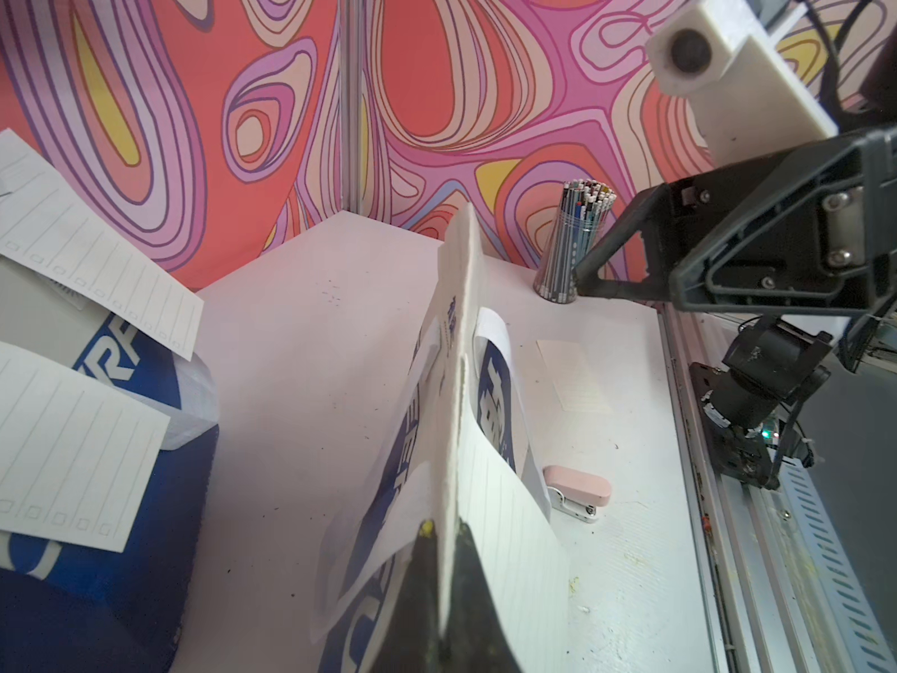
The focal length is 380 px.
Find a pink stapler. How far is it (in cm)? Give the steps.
Pixel: (579, 492)
Edges: (568, 513), (579, 471)
Size in pixels = sqrt((579 - 568)^2 + (513 - 471)^2) = 43 px
Actual size: about 4.2 cm
Depth = focal length * actual size / size in pixels = 380 * 4.2 / 43 = 37.1 cm
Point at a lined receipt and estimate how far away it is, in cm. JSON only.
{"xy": [26, 450], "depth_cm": 16.2}
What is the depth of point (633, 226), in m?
0.215
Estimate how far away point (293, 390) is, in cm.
46.0
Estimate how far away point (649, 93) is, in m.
0.615
